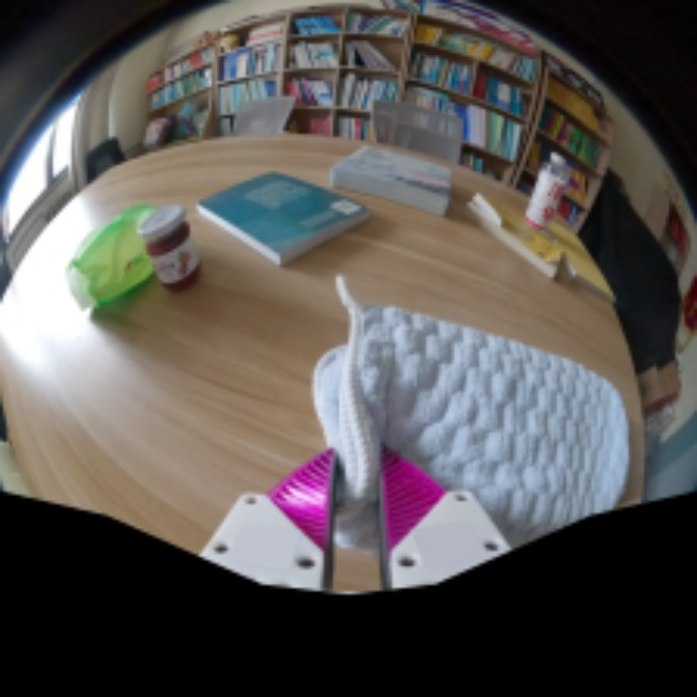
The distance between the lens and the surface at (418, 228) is 38.1 cm.
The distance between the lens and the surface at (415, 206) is 41.9 cm.
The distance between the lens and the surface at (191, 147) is 72.2 cm.
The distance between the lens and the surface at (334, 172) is 41.1 cm.
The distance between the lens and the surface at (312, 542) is 7.2 cm.
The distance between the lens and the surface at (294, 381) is 22.3 cm.
